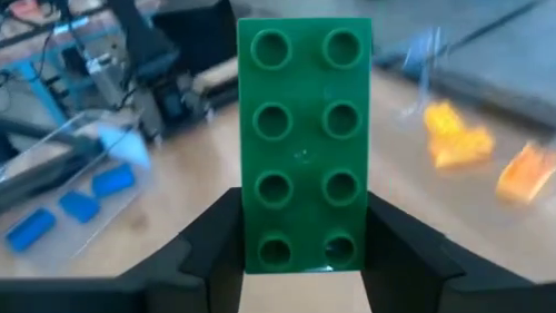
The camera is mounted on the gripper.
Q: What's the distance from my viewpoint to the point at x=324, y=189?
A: I'd estimate 93 mm.
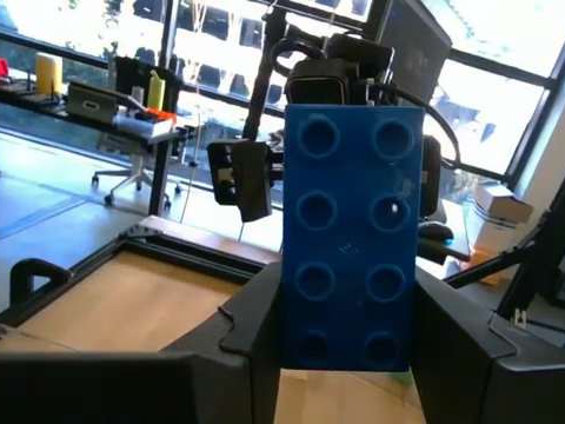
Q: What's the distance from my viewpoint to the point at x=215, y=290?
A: I'd estimate 690 mm.
